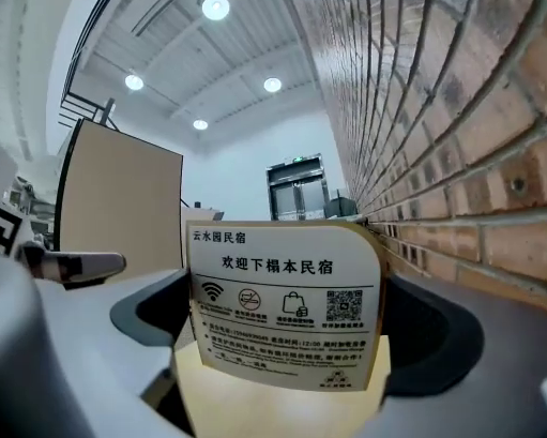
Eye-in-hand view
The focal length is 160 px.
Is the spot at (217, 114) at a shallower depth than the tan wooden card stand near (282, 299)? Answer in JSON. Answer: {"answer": false}
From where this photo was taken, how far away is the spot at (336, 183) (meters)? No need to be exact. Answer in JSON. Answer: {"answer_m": 4.0}
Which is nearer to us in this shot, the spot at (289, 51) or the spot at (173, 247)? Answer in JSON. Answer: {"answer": "spot at (173, 247)"}
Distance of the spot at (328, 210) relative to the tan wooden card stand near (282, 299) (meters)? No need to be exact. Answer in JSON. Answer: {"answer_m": 2.2}
